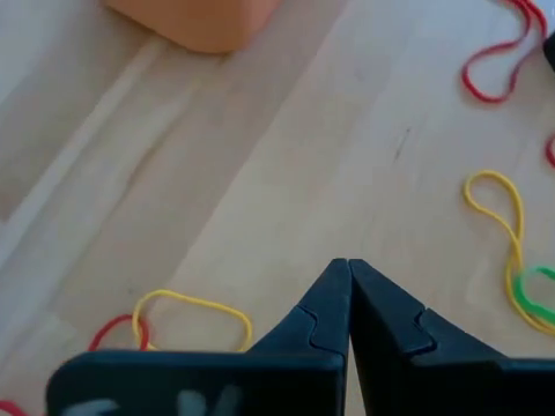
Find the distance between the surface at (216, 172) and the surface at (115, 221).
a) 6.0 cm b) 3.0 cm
a
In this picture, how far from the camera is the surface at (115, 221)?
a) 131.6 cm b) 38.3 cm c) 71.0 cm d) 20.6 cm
d
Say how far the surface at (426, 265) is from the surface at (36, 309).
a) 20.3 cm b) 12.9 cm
a
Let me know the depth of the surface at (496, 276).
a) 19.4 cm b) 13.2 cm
a
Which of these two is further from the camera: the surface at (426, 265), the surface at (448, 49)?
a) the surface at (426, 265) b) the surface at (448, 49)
b
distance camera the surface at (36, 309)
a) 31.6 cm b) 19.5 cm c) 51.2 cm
b
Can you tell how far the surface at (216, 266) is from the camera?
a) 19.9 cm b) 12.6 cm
a
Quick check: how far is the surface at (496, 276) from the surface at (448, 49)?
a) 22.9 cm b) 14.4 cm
b
